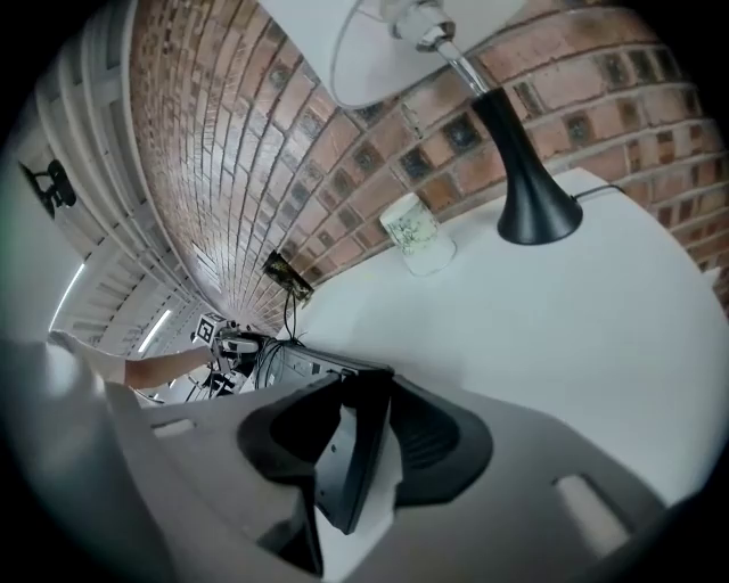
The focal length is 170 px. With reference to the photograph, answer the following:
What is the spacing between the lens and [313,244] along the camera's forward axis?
479 millimetres

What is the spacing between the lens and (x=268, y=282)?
33.84 inches

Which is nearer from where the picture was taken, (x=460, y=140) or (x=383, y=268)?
(x=460, y=140)

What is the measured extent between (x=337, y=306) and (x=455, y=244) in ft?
0.824

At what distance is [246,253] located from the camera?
2.335 feet

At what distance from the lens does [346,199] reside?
33.2 cm

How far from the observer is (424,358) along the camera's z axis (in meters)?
0.141

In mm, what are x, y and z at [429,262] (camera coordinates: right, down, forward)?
(79, -34, 203)

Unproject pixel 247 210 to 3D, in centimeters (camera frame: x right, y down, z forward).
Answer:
(-39.2, -26.6, 47.5)

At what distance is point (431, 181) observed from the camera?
0.243m

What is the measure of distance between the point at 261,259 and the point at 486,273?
80.3 cm

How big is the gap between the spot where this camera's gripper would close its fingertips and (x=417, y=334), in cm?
8.3

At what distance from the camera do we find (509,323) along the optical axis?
0.105 m

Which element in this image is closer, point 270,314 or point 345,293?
point 345,293

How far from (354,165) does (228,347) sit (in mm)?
496

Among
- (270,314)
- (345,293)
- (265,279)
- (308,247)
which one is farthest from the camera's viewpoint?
(270,314)

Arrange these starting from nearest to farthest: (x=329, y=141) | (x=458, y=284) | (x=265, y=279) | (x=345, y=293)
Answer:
(x=458, y=284) < (x=329, y=141) < (x=345, y=293) < (x=265, y=279)

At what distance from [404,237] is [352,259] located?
0.281 meters

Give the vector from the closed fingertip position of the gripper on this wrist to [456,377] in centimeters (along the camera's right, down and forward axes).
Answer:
(7.3, 1.1, 0.3)

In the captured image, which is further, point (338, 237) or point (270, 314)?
point (270, 314)

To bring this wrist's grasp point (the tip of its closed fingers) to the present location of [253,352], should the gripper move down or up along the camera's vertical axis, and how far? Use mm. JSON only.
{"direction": "down", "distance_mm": 102}

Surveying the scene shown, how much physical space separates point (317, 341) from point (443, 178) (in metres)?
0.361

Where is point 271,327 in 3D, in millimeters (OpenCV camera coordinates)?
(-1110, 442, 1858)

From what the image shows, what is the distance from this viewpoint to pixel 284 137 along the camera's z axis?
10.29 inches

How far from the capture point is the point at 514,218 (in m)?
0.136

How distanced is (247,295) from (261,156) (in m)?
1.276

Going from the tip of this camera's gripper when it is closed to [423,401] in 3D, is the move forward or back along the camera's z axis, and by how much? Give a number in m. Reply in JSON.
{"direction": "back", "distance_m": 0.037}
